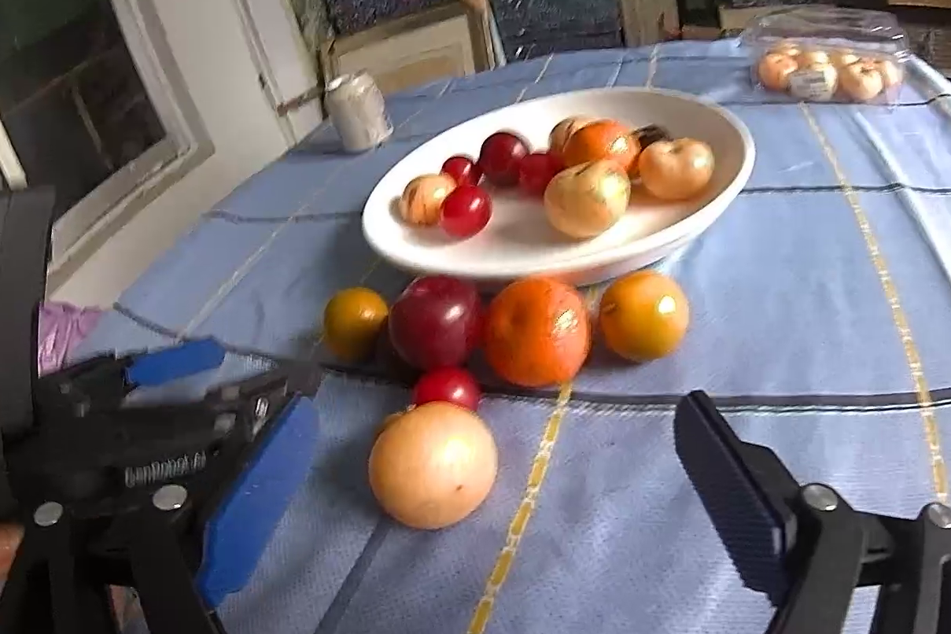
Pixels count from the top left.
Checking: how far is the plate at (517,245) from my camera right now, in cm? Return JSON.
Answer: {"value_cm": 28.3}
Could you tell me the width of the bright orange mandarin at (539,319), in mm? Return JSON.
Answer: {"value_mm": 42}
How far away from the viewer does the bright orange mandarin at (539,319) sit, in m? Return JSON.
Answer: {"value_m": 0.187}
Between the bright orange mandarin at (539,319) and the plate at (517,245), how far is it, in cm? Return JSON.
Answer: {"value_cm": 10.2}
